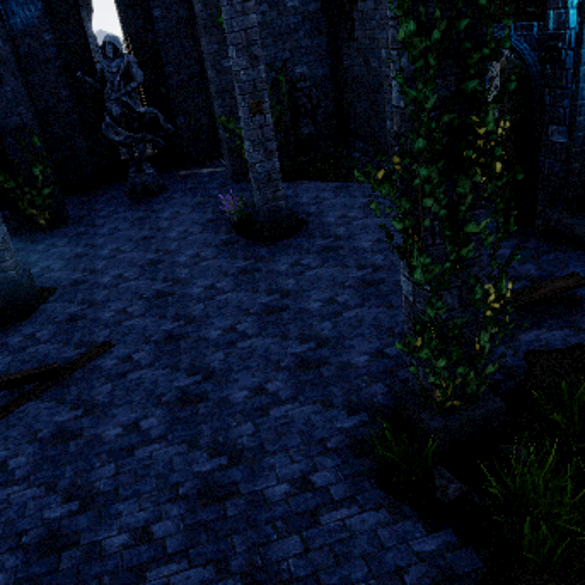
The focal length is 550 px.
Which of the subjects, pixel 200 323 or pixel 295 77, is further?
pixel 295 77

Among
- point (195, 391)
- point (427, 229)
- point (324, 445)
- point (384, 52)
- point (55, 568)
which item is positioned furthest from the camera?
point (384, 52)

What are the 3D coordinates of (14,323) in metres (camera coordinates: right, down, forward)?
(-4.75, 0.52, 8.73)

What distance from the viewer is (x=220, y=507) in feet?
16.2

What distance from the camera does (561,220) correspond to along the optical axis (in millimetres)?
7969

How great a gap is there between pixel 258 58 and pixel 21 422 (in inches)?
262

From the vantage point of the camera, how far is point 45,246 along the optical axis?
12.0 m

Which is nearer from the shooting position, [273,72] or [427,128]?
[427,128]

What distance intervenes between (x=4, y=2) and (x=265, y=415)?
44.9 ft

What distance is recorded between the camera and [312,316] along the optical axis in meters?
7.69

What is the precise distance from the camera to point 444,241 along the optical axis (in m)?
4.26

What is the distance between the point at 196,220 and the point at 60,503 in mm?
7804

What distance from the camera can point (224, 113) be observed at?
13469 mm

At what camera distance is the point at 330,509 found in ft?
15.8

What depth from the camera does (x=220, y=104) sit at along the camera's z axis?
1336 cm

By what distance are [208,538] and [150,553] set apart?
1.66 ft

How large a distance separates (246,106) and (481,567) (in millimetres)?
7488

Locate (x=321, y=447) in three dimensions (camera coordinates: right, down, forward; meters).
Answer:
(0.25, 1.51, 5.46)

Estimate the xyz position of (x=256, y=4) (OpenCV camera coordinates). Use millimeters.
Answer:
(-919, -6963, 12971)

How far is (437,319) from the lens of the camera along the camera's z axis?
14.9 feet

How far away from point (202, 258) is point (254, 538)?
624cm

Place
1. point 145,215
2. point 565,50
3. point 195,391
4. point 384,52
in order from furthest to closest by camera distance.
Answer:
point 145,215 → point 384,52 → point 565,50 → point 195,391

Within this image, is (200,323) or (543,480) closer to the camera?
(543,480)
